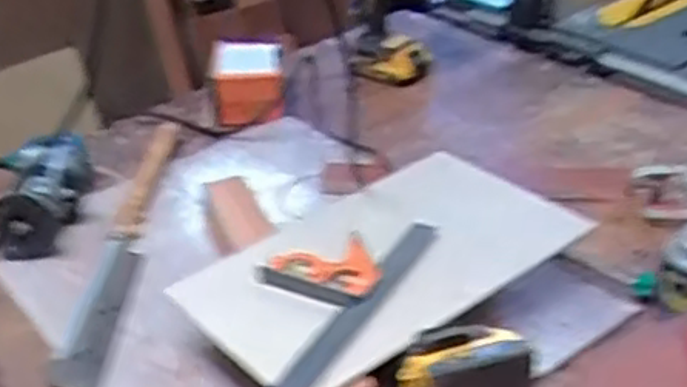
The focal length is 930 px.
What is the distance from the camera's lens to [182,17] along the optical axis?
8.367 ft

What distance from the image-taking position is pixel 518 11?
1.508m

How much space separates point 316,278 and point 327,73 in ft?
2.032

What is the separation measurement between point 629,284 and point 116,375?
0.517 metres

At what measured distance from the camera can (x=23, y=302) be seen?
1018mm

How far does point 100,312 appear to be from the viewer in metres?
0.982

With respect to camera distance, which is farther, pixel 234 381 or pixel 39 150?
pixel 39 150

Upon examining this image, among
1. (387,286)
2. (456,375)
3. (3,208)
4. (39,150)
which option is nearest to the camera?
(456,375)

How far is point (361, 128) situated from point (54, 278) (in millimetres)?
470

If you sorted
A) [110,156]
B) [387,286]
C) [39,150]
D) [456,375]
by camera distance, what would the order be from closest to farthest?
[456,375]
[387,286]
[39,150]
[110,156]

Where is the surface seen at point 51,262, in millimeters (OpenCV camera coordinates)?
(-337, 80, 1063)

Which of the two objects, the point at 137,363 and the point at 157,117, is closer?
the point at 137,363

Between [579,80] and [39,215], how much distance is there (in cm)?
76.7

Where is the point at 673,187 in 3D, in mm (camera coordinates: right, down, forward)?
(371, -6, 1071)

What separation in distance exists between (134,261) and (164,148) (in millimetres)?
274

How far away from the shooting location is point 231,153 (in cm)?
126.7

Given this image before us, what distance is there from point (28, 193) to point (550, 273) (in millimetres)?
598

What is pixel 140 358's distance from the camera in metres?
0.933

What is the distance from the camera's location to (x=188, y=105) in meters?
1.363

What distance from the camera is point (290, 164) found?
48.67 inches

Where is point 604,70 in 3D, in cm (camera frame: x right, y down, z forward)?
(38.2, -18.0, 140.3)

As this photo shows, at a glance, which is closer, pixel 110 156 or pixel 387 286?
pixel 387 286

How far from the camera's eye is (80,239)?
3.625 feet
